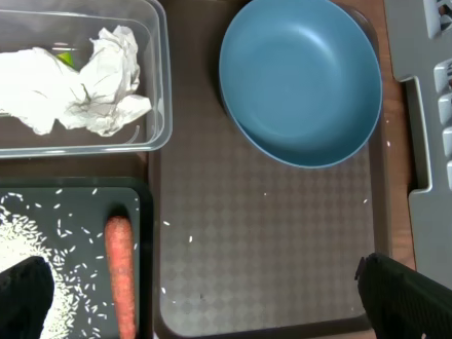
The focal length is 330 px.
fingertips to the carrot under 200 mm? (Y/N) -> N
